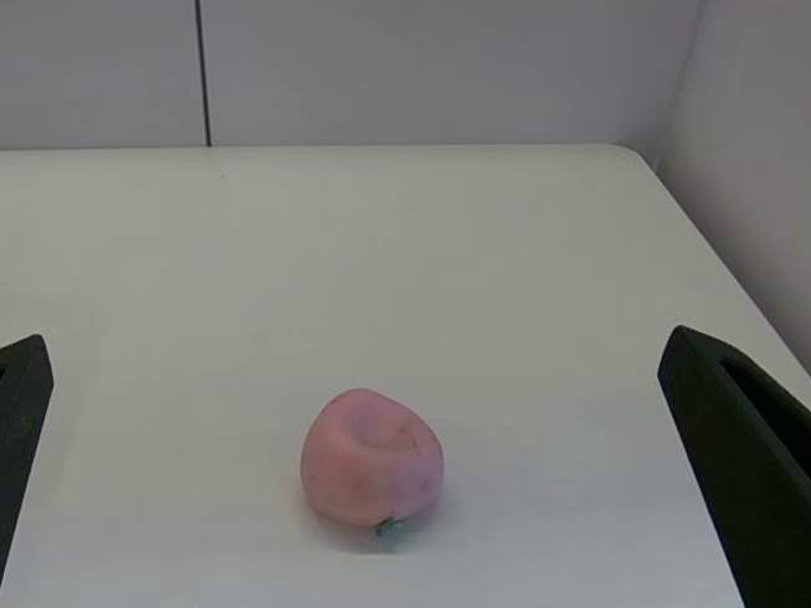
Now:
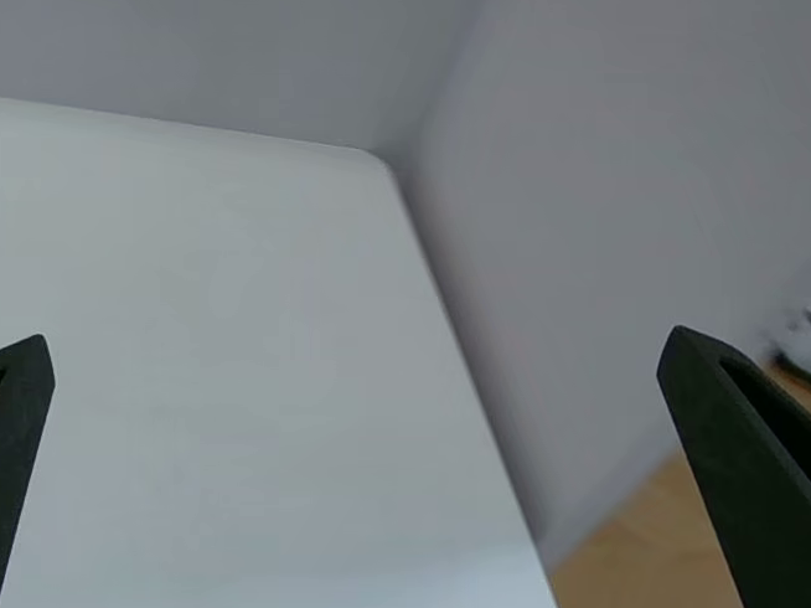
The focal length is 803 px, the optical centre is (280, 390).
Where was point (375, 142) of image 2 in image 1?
[621, 133]
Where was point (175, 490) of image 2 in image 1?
[444, 434]
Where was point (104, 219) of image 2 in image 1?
[350, 225]
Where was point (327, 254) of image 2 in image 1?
[582, 233]
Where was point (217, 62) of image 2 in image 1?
[446, 78]
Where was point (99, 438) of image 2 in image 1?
[362, 393]
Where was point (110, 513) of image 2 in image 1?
hidden
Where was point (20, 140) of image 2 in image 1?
[268, 177]
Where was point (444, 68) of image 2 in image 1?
[687, 39]
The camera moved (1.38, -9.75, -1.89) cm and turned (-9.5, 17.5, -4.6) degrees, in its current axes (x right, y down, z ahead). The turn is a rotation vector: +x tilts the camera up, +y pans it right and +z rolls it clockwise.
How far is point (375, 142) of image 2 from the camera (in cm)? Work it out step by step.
In image 1: (621, 133)
Lens distortion: small
Without the rotation = (621, 133) rotated by (9.5, -17.5, 4.6) degrees = (394, 24)
Shift in y = 24 - 142 = -118 px
Pixels from centre = 24 - 390 = -366 px
Depth = (focal length * move down - pixels from centre * move ahead) / shift = (803 * (-9.75) - (-366) * (-1.89)) / (-118) = (-7829.25 - 691.74) / (-118) = -8520.99 / (-118) = 72.2 cm
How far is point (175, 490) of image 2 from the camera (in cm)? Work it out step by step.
In image 1: (444, 434)
Lens distortion: small
Without the rotation = (444, 434) rotated by (9.5, -17.5, 4.6) degrees = (197, 303)
Shift in y = 303 - 490 = -187 px
Pixels from centre = 303 - 390 = -87 px
Depth = (focal length * move down - pixels from centre * move ahead) / shift = (803 * (-9.75) - (-87) * (-1.89)) / (-187) = (-7829.25 - 164.43) / (-187) = -7993.68 / (-187) = 42.7 cm
